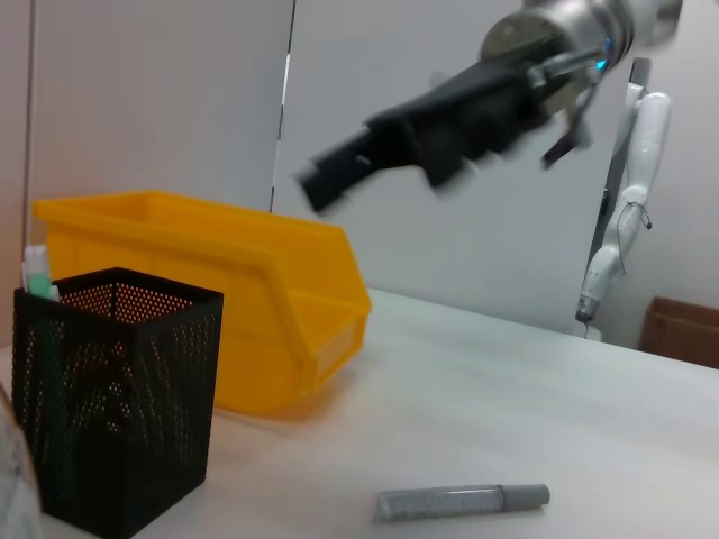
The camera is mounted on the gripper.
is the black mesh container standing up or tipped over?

it's standing upright.

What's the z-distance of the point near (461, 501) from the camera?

15.3 in

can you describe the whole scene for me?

a white table holds a black mesh holder, a yellow plastic bin and a grey marker-like stick lying near the front. a blurry black gripper on a robot arm reaches in from the top right. behind the table there are pale walls, another white robot arm and a brown box-like object at the right.

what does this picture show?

a robot gripper hovering over a white table with a yellow bin, a black mesh holder and a grey marker-like stick on it.

